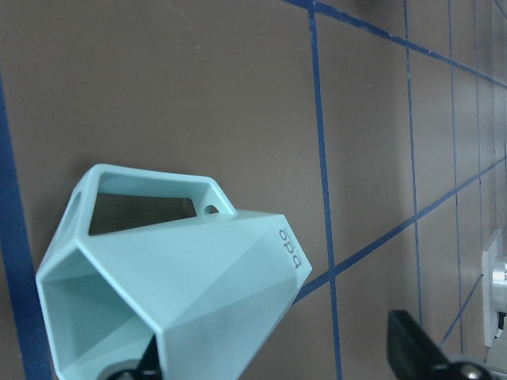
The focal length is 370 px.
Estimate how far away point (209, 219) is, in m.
0.174
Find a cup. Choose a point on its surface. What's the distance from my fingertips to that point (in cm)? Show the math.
Where the fingertips would meet: at (284, 323), depth ≈ 16.0 cm
Cup: at (182, 285), depth ≈ 12.5 cm
Ahead = object depth - fingertip depth = 12.5 - 16.0 = -3.5 cm
Right of the fingertips ≈ -3.7 cm
Down from the fingertips ≈ -2.5 cm
Straight-line distance = sqrt(ahead^2 + right^2 + down^2) = sqrt((-3.5)^2 + (-3.7)^2 + (-2.5)^2) = 5.7 cm
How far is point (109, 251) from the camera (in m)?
0.123
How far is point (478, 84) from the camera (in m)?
0.859
